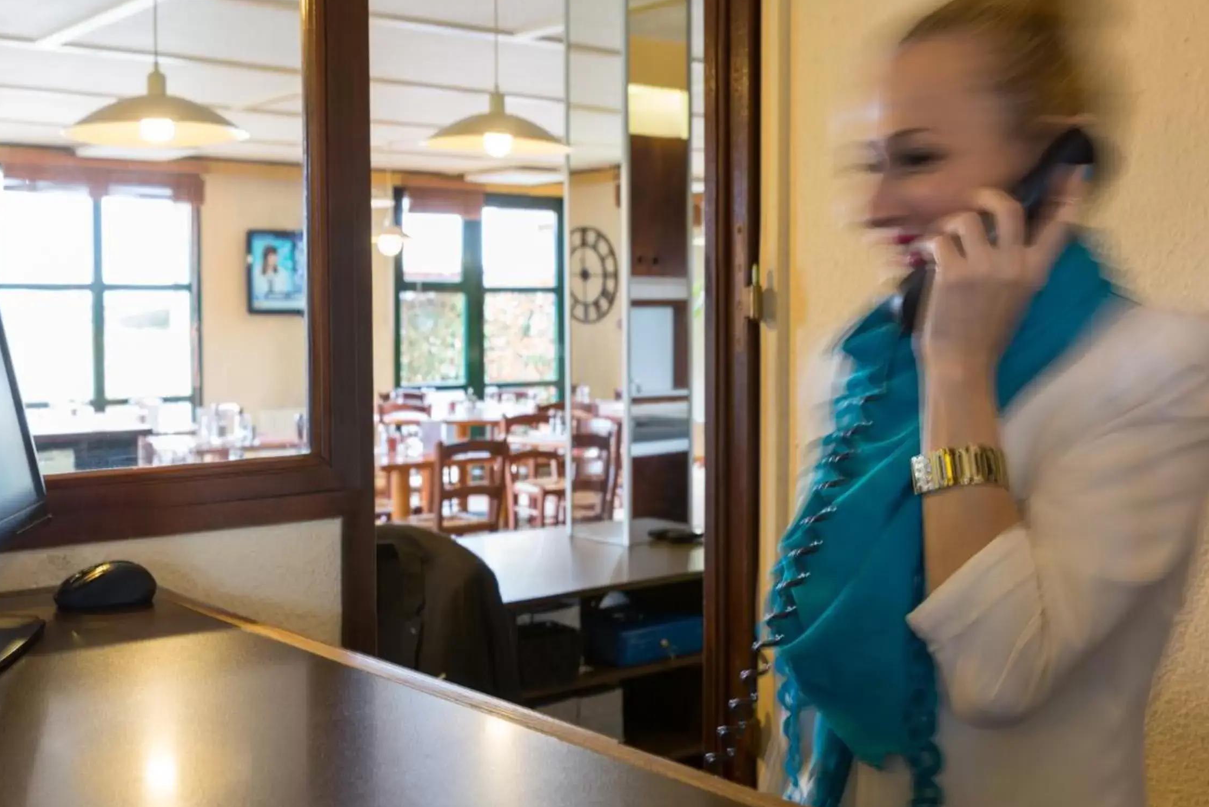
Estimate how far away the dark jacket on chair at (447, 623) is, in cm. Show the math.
Edge pixels: (378, 525), (517, 700)
Physical size ≈ 44.2 cm
Apparent size = √((517 - 378)² + (700 - 525)²) = 223 px
Focal length ≈ 1300 px
Depth = focal length × physical size / apparent size = 1300 × 44.2 / 223 = 257.7 cm
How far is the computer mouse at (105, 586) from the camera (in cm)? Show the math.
Edge pixels: (55, 592), (157, 585)
Physical size ≈ 12.0 cm
Apparent size = √((157 - 55)² + (592 - 585)²) = 102 px
Depth = focal length × physical size / apparent size = 1300 × 12.0 / 102 = 152.9 cm
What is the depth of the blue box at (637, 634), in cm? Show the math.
Edge pixels: (585, 638), (702, 638)
Physical size ≈ 30.5 cm
Apparent size = 702 - 585 = 117 px
Depth = focal length × physical size / apparent size = 1300 × 30.5 / 117 = 338.9 cm
